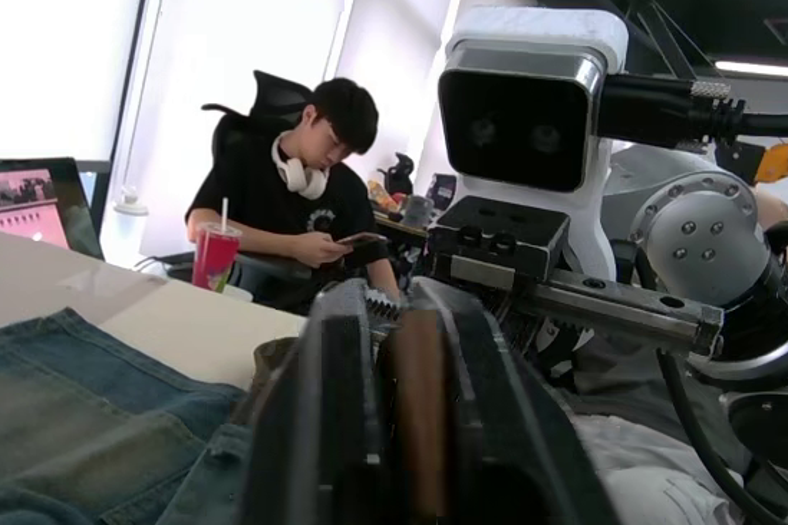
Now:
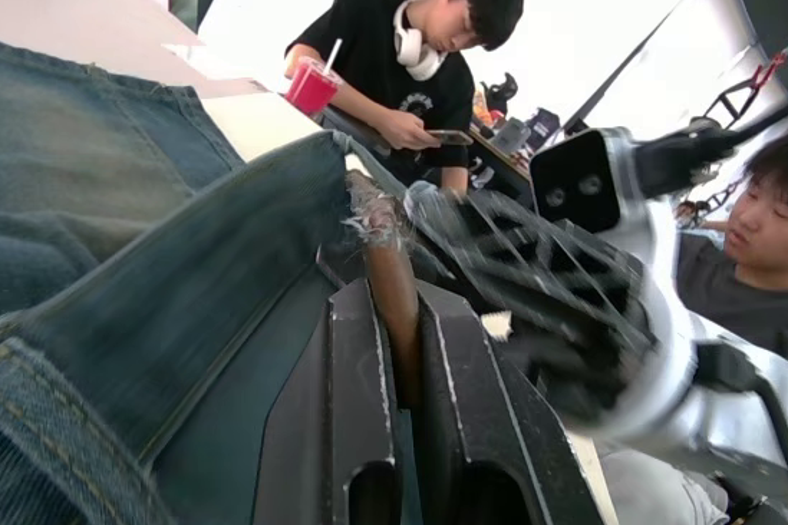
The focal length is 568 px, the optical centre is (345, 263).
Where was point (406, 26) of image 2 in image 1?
[285, 158]
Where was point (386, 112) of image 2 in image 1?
[294, 239]
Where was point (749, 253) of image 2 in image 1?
hidden
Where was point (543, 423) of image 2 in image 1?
on the gripper
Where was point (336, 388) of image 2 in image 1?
on the gripper
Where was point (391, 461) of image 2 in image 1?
on the gripper
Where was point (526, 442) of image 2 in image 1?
on the gripper
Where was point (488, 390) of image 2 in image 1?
on the gripper
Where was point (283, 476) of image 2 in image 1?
on the gripper
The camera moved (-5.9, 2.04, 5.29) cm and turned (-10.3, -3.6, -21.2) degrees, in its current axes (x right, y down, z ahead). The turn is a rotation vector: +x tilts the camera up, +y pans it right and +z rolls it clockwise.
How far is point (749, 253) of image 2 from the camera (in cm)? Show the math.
Match in image 1: hidden, so can't triangulate
Estimated depth ≈ 88.5 cm
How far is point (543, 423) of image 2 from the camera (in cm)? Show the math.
Match in image 1: it moves with the camera, so can't triangulate
Estimated depth ≈ 6.5 cm
